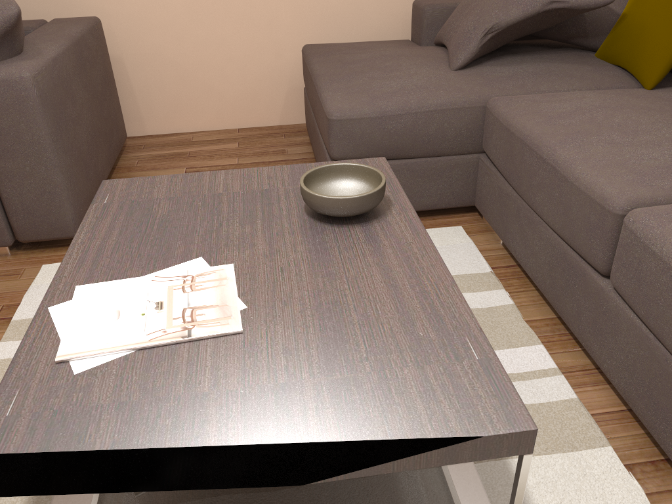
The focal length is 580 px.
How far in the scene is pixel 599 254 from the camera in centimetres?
164

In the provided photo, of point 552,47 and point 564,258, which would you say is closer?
point 564,258

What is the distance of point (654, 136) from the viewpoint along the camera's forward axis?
1.83 metres

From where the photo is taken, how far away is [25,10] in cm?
328

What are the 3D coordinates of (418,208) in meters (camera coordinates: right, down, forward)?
(0.37, -0.19, 2.59)

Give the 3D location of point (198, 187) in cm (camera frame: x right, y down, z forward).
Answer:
(-39, -18, 166)

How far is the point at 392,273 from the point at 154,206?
2.32ft

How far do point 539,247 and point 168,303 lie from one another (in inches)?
52.8

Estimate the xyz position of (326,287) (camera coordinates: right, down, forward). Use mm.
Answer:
(-20, 75, 1213)

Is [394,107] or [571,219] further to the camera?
[394,107]

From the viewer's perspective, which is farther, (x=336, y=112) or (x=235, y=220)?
(x=336, y=112)

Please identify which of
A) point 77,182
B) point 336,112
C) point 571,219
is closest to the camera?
point 571,219

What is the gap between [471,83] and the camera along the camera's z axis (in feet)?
8.12

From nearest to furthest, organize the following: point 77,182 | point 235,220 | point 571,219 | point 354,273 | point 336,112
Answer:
point 354,273 < point 235,220 < point 571,219 < point 336,112 < point 77,182

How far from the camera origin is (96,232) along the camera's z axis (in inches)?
57.1

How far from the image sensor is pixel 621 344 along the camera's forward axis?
1.58m

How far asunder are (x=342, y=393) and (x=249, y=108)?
3.07 meters

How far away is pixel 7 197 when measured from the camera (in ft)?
7.64

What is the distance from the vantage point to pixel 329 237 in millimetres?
1392

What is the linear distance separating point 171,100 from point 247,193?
231 cm

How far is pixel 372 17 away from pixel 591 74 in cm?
151

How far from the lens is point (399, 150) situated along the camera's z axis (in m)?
2.42

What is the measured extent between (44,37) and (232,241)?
1900mm
